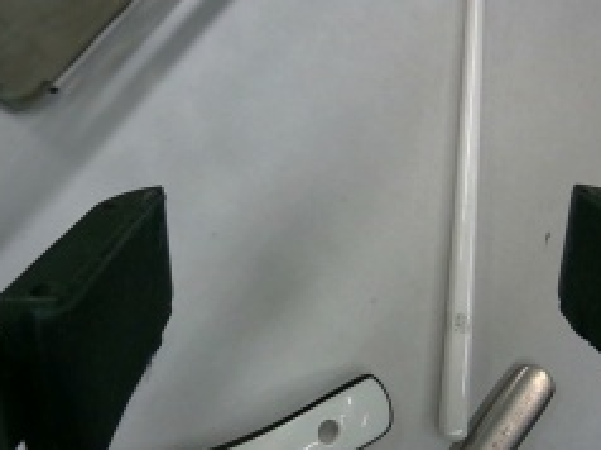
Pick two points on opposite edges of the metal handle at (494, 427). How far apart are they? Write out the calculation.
Actual size ≈ 1.3 cm
Edges: (480, 417), (517, 444)
Size in pixels = √((517 - 480)² + (444 - 417)²) = 46 px
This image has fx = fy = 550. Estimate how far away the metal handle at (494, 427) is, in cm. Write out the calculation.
Depth = focal length × actual size / size in pixels = 550 × 1.3 / 46 = 15.5 cm
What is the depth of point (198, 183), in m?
0.165
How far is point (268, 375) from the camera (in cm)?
15.7
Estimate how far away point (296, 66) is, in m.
0.173
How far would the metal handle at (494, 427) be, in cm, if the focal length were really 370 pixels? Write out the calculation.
Depth = focal length × actual size / size in pixels = 370 × 1.3 / 46 = 10.5 cm
